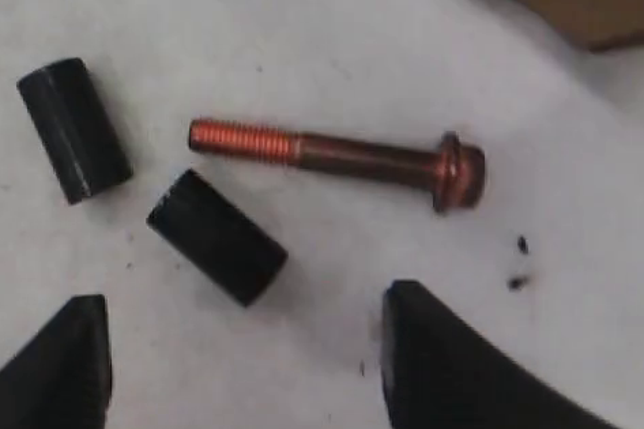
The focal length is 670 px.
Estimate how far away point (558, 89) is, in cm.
16.3
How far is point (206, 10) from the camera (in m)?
0.16
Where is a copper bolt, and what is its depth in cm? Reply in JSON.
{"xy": [336, 154], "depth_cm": 15.9}
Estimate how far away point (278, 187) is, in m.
0.17
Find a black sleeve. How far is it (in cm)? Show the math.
Position in the image: (74, 128)
Opposite edges: (47, 66), (103, 190)
Span in pixels = √((103 - 47)² + (190 - 66)²) = 136 px
Real span ≈ 3.1 cm
Depth = focal length · real span / span in pixels = 670 · 3.1 / 136 = 15.3 cm
